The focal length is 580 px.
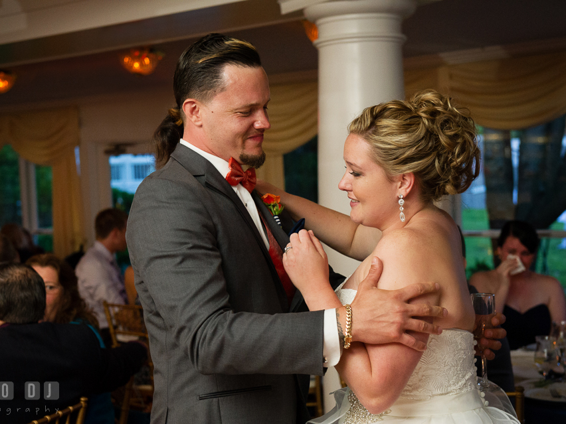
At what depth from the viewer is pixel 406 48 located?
17.2 ft

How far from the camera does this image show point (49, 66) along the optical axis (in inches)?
229

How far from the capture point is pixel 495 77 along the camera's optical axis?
5.39 metres

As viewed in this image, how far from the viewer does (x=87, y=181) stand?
7.73 meters

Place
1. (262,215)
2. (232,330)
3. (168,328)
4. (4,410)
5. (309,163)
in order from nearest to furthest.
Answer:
(232,330)
(168,328)
(262,215)
(4,410)
(309,163)

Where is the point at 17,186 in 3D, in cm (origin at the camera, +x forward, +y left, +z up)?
(860, 398, 39)

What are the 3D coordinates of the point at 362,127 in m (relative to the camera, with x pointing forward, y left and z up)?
(1.43, -0.20, 0.21)

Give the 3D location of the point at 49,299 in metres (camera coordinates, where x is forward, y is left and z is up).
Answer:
(2.87, 1.17, -0.44)

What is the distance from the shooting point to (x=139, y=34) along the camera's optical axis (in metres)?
4.06

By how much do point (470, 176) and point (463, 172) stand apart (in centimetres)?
4

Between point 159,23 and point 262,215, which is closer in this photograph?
point 262,215

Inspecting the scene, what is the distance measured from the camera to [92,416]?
250 cm

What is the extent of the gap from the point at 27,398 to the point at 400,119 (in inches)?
64.6

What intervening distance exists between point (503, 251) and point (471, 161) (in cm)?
297

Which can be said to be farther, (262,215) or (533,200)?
(533,200)

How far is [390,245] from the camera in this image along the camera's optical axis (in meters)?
1.34

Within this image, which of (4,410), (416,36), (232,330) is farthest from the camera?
(416,36)

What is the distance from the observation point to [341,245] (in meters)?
2.00

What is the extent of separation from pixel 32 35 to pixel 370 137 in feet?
11.3

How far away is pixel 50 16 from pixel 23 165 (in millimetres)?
5128

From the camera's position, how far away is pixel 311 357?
1191mm

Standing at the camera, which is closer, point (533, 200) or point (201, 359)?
point (201, 359)

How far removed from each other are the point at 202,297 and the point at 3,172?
8.54m
